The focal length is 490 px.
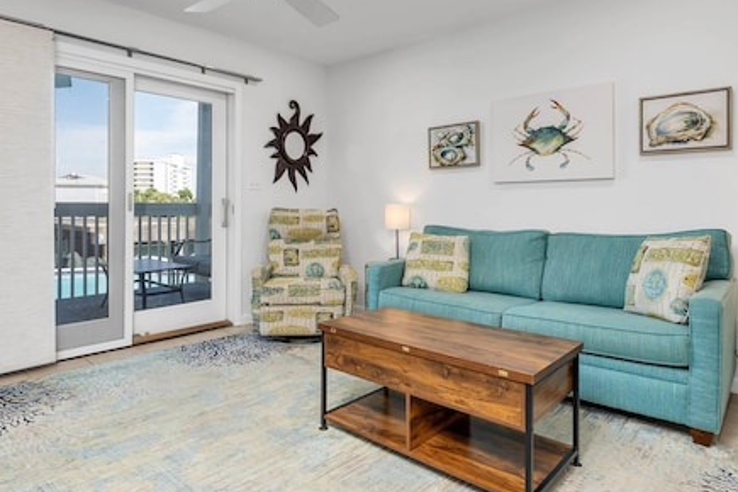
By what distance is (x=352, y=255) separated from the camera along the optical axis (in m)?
5.04

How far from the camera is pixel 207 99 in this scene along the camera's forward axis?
13.8 feet

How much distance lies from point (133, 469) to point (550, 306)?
7.71 feet

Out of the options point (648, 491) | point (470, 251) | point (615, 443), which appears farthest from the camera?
point (470, 251)

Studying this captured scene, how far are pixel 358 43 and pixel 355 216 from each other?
5.47 feet

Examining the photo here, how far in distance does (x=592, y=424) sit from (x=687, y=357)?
1.83ft

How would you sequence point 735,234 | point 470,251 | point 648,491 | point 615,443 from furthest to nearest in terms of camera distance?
point 470,251 → point 735,234 → point 615,443 → point 648,491

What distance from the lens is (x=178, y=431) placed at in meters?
2.42

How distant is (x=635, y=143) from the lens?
325cm

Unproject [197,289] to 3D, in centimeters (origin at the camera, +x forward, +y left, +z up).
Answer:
(432, 152, -37)

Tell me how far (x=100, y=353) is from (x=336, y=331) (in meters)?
2.19

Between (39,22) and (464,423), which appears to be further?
(39,22)

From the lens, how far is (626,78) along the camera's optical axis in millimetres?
3236

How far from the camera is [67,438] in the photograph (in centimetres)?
233

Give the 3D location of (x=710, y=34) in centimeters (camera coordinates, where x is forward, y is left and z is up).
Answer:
(291, -205, 128)

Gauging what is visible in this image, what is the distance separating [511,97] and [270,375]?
8.88 ft

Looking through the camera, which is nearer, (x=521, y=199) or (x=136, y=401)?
(x=136, y=401)

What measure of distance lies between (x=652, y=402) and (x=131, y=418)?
102 inches

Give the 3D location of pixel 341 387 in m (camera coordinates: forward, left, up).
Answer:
(3.01, 0.17, -0.84)

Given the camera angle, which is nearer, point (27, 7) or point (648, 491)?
point (648, 491)

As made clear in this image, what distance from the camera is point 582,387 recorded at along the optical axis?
2688 millimetres

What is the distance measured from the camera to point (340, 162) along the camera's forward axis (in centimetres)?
504

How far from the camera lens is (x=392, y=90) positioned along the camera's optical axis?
4.52 metres
